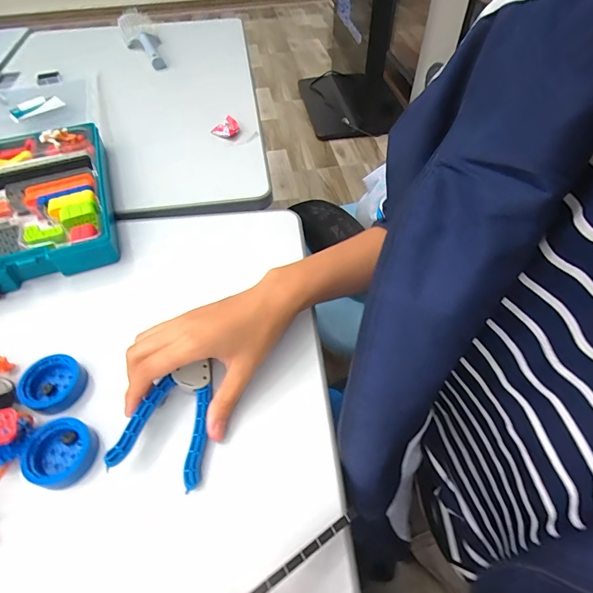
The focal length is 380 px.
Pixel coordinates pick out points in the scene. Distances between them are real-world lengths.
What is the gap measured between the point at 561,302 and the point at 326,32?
2679 mm

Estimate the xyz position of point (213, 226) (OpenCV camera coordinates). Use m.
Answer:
(-0.104, -0.088, 0.474)

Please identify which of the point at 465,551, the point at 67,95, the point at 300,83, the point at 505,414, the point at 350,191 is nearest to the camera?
the point at 505,414

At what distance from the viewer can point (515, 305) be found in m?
0.206

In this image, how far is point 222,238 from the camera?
47.9cm

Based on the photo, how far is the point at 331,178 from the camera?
1525 mm

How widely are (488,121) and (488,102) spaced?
0.018 m

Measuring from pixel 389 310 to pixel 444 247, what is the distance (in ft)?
0.133

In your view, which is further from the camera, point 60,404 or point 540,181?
point 60,404

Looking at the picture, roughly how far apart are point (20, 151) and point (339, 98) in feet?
5.093

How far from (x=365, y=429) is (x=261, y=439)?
0.117 meters

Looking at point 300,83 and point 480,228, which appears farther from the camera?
point 300,83

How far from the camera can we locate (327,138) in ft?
5.295

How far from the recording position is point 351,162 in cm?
159.9

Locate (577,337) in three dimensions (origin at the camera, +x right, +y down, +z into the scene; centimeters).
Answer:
(13.1, 1.9, 18.1)

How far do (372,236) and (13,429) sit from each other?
1.167 ft

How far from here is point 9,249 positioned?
40.3 cm

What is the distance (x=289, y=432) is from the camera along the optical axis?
33.2 cm

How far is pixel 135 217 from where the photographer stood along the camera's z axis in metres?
0.479

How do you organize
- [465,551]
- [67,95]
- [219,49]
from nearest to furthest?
1. [465,551]
2. [67,95]
3. [219,49]

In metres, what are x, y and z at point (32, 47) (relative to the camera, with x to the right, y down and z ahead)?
(-0.555, -0.524, 0.784)

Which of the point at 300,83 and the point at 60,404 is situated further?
the point at 300,83

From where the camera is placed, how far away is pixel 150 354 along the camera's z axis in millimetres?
306
